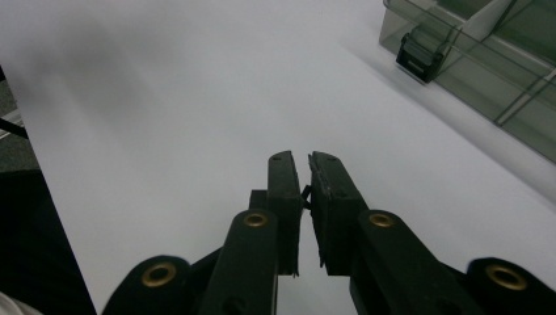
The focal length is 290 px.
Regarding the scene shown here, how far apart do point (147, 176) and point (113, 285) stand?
0.207 feet

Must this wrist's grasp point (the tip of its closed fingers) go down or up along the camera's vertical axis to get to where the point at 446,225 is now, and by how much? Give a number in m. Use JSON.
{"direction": "down", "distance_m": 0.029}

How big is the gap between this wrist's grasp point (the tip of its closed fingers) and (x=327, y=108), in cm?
8.9

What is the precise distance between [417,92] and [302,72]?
7.9cm

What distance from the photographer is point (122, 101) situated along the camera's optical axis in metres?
0.210

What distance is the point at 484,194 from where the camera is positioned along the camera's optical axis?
15.3cm

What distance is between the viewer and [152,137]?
0.631ft

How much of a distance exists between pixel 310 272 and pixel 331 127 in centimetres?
8.7

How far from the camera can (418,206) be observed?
0.154m

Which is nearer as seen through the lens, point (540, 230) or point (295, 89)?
point (540, 230)

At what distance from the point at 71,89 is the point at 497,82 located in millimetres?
287

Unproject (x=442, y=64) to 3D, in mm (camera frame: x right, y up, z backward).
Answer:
(98, 55, -169)

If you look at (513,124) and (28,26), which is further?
(28,26)

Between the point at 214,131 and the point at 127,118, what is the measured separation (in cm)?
6.7

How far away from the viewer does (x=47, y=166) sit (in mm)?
191

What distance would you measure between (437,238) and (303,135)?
0.093m

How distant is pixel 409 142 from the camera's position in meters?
0.172

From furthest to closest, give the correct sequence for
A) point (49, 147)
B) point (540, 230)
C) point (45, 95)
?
point (45, 95), point (49, 147), point (540, 230)

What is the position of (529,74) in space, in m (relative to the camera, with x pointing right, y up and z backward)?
(0.122, 0.040, -0.137)

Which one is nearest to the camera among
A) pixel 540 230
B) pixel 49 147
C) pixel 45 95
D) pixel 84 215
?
pixel 540 230

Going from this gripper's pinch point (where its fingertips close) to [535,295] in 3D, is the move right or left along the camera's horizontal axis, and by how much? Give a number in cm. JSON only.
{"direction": "right", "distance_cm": 3.6}

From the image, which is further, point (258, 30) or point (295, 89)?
point (258, 30)

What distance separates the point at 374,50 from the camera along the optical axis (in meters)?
0.208

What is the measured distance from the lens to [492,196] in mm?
152

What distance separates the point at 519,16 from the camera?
18.1cm

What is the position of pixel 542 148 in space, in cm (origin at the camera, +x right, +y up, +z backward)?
(14.6, 0.4, -15.6)

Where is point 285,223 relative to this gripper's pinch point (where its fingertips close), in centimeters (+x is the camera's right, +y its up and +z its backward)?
(-0.7, -1.1, 3.7)
